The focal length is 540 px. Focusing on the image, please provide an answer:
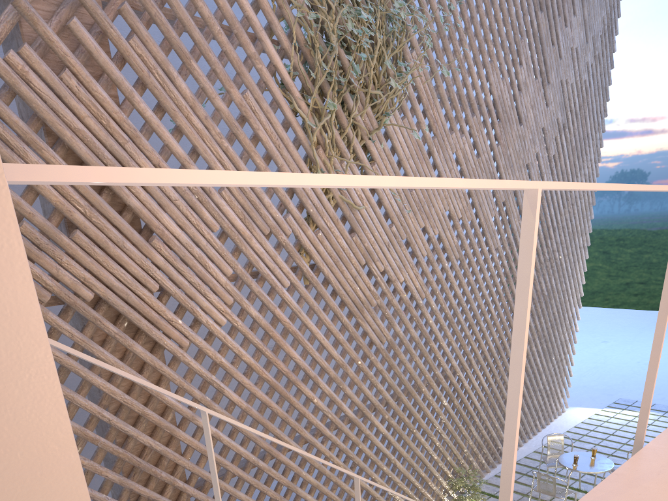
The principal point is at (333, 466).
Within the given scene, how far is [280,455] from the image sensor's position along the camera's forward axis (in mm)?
2349

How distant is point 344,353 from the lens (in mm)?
2631

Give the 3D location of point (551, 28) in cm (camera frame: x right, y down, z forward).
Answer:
(139, -280, 343)

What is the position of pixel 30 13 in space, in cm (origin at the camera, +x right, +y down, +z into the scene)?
(-74, -110, 130)

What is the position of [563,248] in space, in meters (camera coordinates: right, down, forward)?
(1.92, -1.82, 4.48)

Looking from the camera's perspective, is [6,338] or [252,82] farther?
[252,82]

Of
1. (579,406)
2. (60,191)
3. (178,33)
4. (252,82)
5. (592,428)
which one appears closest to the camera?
(60,191)

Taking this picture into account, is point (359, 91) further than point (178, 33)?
Yes

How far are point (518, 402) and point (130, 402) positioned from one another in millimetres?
1381

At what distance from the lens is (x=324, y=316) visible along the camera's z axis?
2364 millimetres

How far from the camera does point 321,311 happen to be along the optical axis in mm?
2347

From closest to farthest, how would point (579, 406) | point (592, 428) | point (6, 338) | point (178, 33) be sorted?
point (6, 338) → point (178, 33) → point (592, 428) → point (579, 406)

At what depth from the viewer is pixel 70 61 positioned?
140 cm

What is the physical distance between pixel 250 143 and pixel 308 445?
127cm

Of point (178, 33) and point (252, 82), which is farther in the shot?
point (252, 82)

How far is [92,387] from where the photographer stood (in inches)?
70.8

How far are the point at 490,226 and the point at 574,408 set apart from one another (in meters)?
2.87

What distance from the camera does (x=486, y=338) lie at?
12.2 ft

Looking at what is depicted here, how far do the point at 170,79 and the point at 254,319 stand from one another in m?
0.78

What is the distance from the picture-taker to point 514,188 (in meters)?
0.57

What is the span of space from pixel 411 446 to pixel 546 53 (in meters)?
2.69

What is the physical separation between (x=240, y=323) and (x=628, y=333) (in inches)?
350

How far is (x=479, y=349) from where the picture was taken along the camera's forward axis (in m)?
3.79
